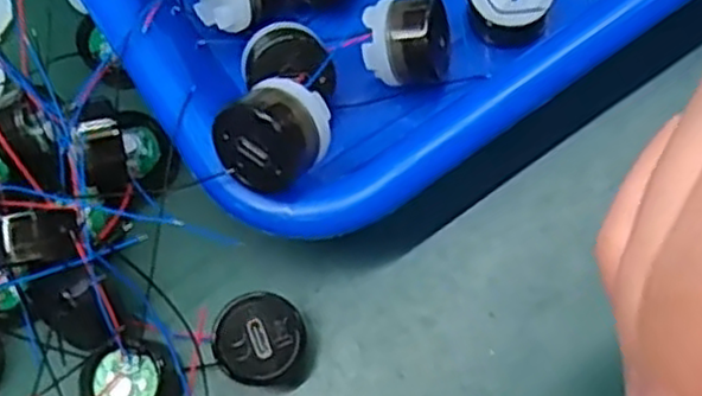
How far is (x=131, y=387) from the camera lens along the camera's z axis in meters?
0.197

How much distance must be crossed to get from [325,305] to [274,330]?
18 mm

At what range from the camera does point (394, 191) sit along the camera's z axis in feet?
0.610

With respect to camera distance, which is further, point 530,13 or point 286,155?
point 530,13

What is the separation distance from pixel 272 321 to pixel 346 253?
1.12 inches

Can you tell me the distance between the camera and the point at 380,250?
0.210 metres

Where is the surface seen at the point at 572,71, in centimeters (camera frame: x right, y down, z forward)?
(5.0, -2.8, 18.6)

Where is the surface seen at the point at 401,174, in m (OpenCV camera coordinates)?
(0.011, -0.005, 0.185)

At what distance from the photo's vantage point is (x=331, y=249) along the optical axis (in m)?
0.213

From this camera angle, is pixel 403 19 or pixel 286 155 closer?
pixel 286 155

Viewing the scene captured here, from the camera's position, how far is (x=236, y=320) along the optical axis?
0.634 feet

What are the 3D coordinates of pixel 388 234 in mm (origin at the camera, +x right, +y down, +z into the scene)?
(9, 9, 211)

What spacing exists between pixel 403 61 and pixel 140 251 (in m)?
0.082

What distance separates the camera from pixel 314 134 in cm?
17.9

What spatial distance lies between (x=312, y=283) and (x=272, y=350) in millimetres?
24

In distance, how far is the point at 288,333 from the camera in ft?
0.637

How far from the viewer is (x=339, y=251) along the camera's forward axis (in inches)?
8.34

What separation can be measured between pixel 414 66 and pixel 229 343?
0.079m

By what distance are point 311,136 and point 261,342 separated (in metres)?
0.050

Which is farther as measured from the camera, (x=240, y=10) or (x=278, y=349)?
(x=240, y=10)

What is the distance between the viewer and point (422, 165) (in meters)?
0.186
